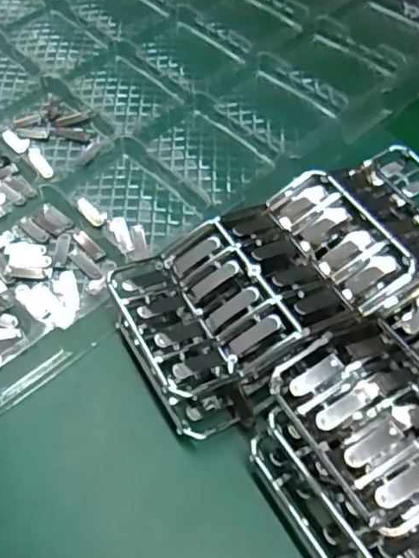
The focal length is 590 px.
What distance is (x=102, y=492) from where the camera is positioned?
30.1 centimetres

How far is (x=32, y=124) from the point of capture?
439mm

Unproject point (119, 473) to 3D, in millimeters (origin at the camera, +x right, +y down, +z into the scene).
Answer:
(-48, 100, 307)

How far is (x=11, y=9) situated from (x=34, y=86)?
4.82 inches

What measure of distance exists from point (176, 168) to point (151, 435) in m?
0.196

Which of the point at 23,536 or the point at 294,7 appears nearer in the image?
the point at 23,536

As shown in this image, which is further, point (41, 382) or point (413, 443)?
point (41, 382)

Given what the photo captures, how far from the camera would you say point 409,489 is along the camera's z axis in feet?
0.917

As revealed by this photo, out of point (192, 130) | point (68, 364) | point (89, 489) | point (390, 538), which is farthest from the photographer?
point (192, 130)

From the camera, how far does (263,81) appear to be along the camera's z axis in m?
0.485

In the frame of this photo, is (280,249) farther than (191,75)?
No

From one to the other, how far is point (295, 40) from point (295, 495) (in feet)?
1.245

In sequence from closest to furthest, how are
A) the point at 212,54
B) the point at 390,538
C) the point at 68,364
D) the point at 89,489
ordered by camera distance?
the point at 390,538, the point at 89,489, the point at 68,364, the point at 212,54

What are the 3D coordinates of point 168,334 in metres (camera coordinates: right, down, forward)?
(-0.023, 0.029, 0.320)

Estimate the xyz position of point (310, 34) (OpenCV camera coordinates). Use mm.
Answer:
(84, -211, 518)

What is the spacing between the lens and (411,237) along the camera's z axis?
353 mm

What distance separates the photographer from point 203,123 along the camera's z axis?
1.497 ft

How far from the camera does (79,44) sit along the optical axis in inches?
19.68

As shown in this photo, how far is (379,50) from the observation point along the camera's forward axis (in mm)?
499

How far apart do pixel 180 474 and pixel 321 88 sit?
31.3 centimetres

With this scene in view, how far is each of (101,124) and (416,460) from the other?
12.23 inches

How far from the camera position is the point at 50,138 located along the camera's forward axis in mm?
432

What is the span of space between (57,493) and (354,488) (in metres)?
0.142
